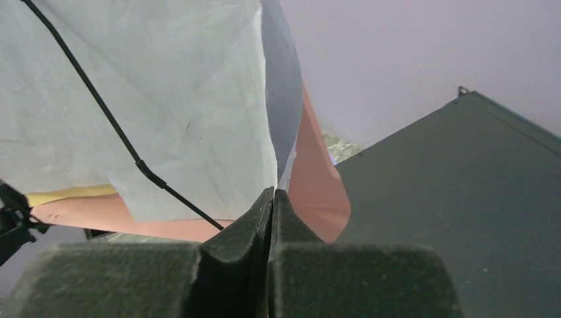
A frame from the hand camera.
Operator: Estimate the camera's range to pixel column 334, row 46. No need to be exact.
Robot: 25 inches.
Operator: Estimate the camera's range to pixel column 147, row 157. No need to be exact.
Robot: 8 inches.
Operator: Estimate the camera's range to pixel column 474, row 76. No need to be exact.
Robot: 18 inches.
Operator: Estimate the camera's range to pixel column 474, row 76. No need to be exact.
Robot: 18 inches.
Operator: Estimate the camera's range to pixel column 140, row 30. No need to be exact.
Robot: 6 inches.
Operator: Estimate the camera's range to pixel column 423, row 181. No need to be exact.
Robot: 14 inches.
